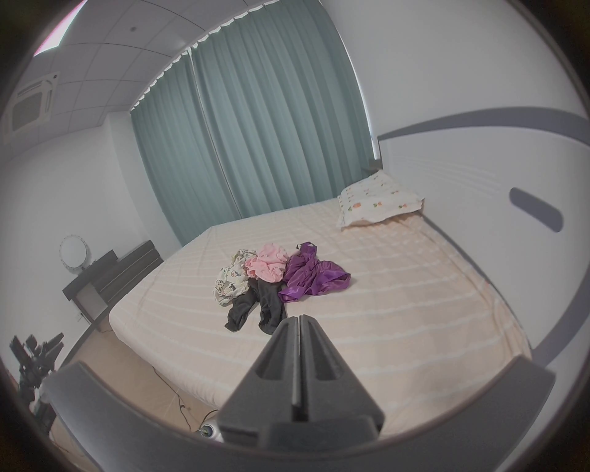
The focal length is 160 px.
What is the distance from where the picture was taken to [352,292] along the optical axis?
17.81 inches

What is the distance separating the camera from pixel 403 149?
2.295 feet

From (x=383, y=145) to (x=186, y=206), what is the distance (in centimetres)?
269.0

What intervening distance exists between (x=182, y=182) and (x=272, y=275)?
2.391m

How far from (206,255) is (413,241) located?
123.5 centimetres

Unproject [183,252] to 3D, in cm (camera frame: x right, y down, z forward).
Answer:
(-103.0, 14.9, 130.1)

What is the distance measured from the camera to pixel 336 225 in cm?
87.3

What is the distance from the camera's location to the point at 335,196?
1744mm

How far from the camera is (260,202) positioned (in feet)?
6.354

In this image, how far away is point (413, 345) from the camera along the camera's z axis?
25.2 centimetres

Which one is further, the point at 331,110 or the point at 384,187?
the point at 331,110

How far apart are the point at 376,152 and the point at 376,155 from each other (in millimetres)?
59

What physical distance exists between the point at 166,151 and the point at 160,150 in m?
0.150

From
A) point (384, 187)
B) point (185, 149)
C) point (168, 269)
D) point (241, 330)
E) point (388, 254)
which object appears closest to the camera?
point (241, 330)

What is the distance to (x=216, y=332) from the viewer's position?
446 millimetres

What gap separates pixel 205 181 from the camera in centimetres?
195.0

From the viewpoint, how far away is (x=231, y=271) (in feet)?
1.879

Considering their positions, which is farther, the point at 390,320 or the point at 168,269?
the point at 168,269

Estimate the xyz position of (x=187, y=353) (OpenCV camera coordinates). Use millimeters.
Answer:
(-344, 376, 381)

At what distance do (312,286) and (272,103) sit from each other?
178.8cm

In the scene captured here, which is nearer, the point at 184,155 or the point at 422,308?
the point at 422,308

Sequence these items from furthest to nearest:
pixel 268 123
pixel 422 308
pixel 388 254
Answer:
pixel 268 123
pixel 388 254
pixel 422 308

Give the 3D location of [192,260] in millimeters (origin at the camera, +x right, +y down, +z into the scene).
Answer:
(-751, 175, 1051)
